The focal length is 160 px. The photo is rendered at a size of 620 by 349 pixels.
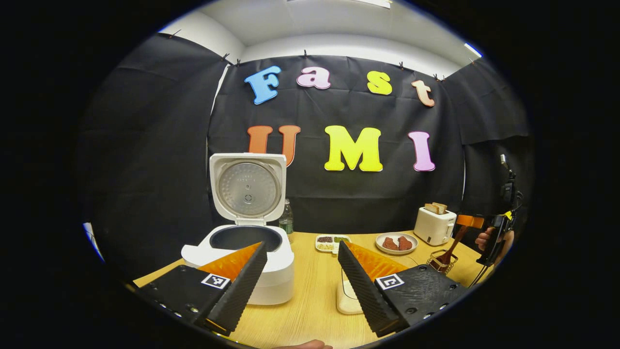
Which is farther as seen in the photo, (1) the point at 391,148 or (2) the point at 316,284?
(1) the point at 391,148

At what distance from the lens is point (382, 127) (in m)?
0.80

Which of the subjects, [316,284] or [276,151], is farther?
[276,151]

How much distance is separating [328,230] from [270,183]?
0.55 m

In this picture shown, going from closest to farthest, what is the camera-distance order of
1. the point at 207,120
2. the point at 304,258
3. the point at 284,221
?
the point at 304,258, the point at 284,221, the point at 207,120

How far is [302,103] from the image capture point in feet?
2.72

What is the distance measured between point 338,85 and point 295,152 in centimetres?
57.2

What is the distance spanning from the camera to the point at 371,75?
0.79 m

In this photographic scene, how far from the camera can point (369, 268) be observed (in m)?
0.09

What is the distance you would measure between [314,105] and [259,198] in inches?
27.37

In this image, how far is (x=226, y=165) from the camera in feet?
1.25

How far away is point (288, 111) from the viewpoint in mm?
833

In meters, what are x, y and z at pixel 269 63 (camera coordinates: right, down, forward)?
(-0.306, -0.966, 0.828)

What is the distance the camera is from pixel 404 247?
45.8cm

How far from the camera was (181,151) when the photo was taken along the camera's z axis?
23.88 inches

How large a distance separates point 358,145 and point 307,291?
0.79m

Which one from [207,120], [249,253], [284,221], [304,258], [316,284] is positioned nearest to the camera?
[249,253]

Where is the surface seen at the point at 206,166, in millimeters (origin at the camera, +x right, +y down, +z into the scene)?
(-621, -71, 772)

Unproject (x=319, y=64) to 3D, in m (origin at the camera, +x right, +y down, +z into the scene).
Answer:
(0.063, -0.898, 0.812)

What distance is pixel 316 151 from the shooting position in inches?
32.47

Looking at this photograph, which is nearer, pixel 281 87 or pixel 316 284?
pixel 316 284

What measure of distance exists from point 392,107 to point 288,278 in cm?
106.4

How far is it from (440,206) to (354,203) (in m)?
0.45
